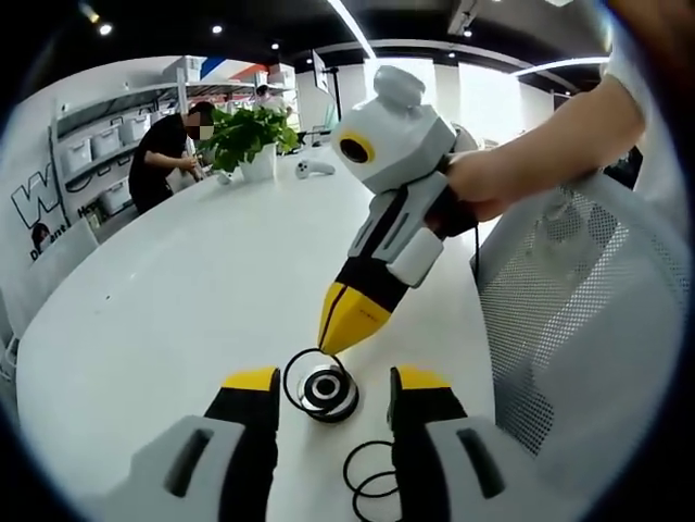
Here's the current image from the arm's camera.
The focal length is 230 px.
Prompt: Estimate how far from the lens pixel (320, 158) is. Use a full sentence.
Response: Pixel (320, 158) is at a depth of 101.2 centimetres.

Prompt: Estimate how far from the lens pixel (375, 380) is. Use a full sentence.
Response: Pixel (375, 380) is at a depth of 16.5 centimetres.

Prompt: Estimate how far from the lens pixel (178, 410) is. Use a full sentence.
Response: Pixel (178, 410) is at a depth of 13.4 centimetres.

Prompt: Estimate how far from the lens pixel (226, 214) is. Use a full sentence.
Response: Pixel (226, 214) is at a depth of 50.4 centimetres.

